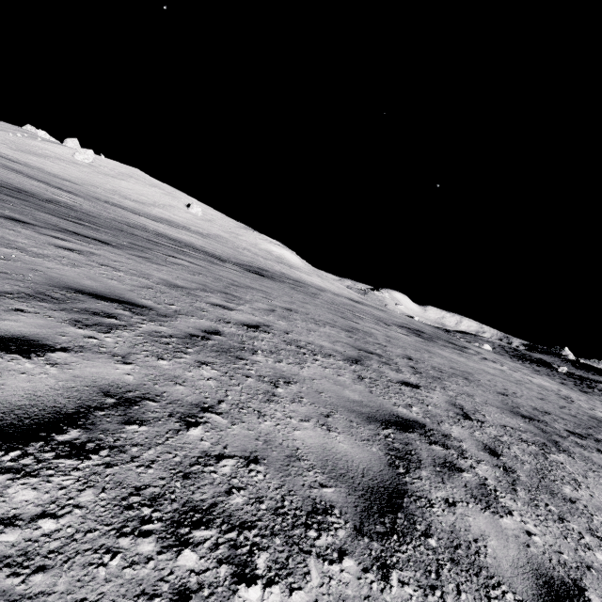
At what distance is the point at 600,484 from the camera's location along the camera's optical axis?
438 cm

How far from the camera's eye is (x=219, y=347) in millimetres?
3883

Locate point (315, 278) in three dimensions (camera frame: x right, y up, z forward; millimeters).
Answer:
(3336, 5058, 68875)

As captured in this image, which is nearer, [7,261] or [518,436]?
[7,261]

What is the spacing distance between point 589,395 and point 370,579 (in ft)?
174

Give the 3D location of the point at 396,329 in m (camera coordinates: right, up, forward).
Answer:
(6.46, -1.94, 20.38)

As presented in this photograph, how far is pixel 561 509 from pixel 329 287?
61593 mm

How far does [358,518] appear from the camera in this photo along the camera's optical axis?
6.12 feet

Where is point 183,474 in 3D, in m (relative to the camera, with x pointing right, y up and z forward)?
(-0.65, -0.97, 1.68)

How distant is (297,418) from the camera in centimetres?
283

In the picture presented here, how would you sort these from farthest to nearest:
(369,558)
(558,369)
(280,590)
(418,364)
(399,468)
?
(558,369) > (418,364) > (399,468) > (369,558) > (280,590)

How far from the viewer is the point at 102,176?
6066cm

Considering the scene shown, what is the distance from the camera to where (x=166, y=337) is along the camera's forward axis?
3543mm

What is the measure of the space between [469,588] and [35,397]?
2.74 metres

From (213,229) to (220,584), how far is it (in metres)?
69.7

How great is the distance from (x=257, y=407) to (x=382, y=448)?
4.17 feet

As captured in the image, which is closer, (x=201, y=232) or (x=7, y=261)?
(x=7, y=261)

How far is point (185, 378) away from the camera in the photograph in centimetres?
275

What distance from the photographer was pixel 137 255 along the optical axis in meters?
8.76

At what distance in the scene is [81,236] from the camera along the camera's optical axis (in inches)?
322

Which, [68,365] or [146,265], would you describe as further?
[146,265]

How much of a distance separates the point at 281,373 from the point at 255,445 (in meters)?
1.64

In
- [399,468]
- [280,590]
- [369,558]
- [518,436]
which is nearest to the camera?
[280,590]
